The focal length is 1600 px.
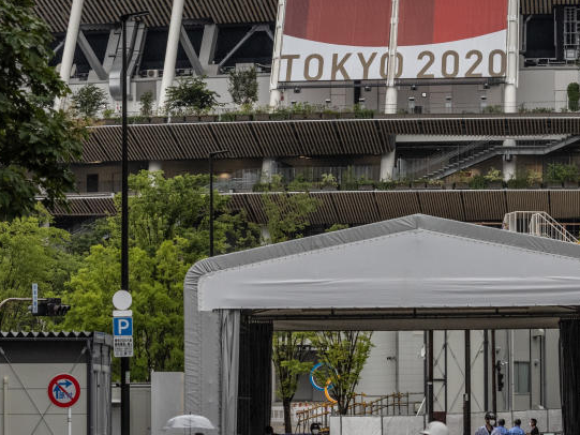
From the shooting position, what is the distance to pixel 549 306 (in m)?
42.2

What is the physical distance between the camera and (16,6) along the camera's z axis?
66.2ft

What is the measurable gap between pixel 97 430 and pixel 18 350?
95.5 inches

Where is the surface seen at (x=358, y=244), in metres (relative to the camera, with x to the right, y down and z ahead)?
(1.56, 0.62, 36.22)

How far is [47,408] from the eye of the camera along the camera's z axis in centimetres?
3470

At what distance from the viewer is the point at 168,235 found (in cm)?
6897

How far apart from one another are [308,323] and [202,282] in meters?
11.1

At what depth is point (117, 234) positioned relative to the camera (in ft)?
241

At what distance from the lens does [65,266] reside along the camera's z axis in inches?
2991

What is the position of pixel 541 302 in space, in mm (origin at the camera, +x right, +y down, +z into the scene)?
(5611, 1898, 35502)

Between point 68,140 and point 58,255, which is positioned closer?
point 68,140

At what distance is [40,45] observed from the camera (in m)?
19.9

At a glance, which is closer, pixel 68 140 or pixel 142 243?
pixel 68 140

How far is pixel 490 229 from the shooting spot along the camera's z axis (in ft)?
119

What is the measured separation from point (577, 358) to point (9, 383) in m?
16.9

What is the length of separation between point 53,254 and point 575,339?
1437 inches

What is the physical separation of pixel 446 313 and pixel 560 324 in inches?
140

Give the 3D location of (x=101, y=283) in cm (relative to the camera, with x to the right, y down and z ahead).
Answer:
(-708, 248, 6015)

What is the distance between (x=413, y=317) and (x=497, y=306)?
834 centimetres

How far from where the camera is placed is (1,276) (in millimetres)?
67179
